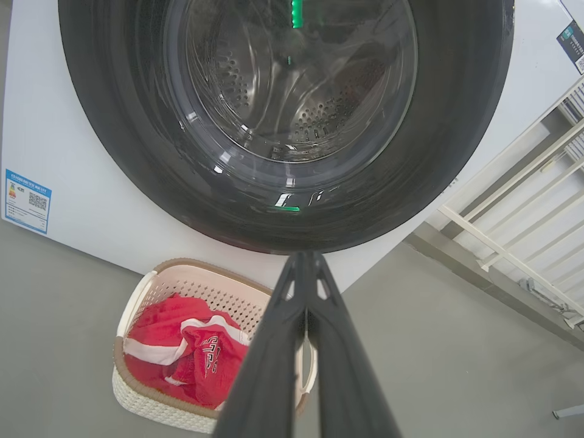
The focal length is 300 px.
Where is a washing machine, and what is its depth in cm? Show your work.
Location: (238, 131)
Endpoints: (3, 143), (507, 143)
Span in the image = 507 - 3 = 504 px
True span ≈ 71.0 cm
Distance from the camera = focal length × true span / span in the image = 300 × 71.0 / 504 = 42.3 cm
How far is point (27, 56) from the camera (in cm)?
33.2
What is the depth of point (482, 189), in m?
1.480
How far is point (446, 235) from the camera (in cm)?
163.2
